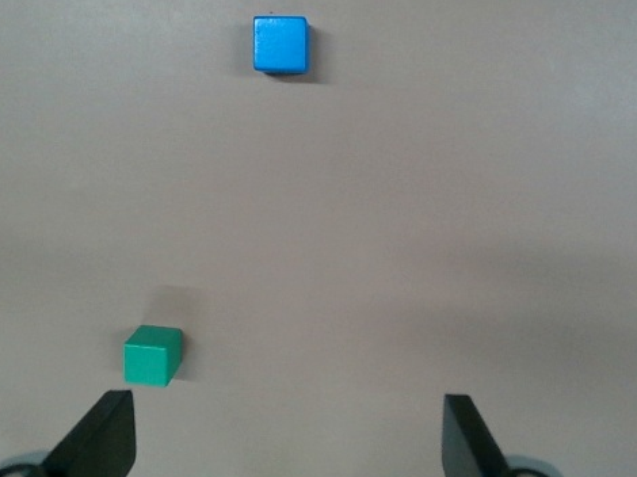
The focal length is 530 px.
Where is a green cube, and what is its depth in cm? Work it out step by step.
Location: (152, 350)
Opposite edges: (123, 352), (181, 359)
Apparent span = √((181 - 123)² + (359 - 352)²) = 58 px
Physical span ≈ 6.5 cm
Distance from the camera = focal length × physical span / apparent span = 530 × 6.5 / 58 = 59.4 cm
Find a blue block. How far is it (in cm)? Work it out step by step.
Location: (281, 41)
Opposite edges: (281, 15), (281, 73)
Apparent span = 73 - 15 = 58 px
Physical span ≈ 5.3 cm
Distance from the camera = focal length × physical span / apparent span = 530 × 5.3 / 58 = 48.4 cm
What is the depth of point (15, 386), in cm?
64.4
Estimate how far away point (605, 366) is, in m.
0.611
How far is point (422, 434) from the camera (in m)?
0.640
